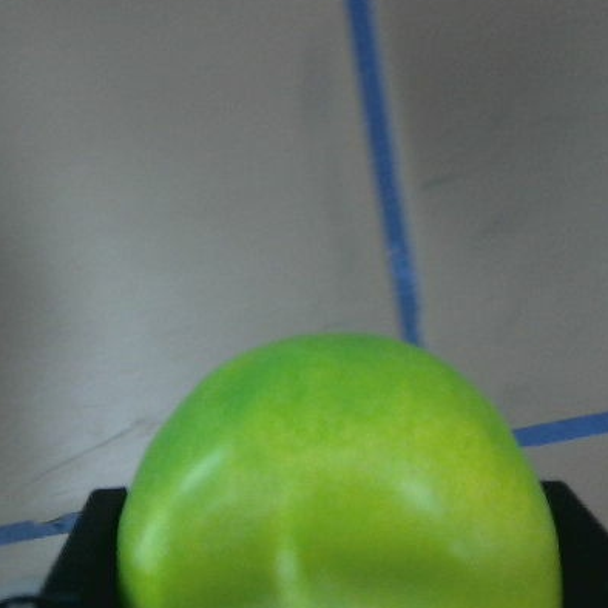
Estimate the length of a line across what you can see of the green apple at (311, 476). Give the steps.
True span ≈ 8.0 cm
Endpoints: (136, 476), (534, 476)
Apparent span = 534 − 136 = 398 px
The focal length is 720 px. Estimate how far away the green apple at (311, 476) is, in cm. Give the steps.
Distance = focal length × true span ÷ apparent span = 720 × 8.0 ÷ 398 = 14.5 cm
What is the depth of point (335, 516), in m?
0.134
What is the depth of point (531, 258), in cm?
30.0
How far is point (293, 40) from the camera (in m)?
0.286
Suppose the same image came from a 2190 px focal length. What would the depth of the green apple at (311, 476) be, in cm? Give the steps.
Distance = focal length × true span ÷ apparent span = 2190 × 8.0 ÷ 398 = 44.0 cm
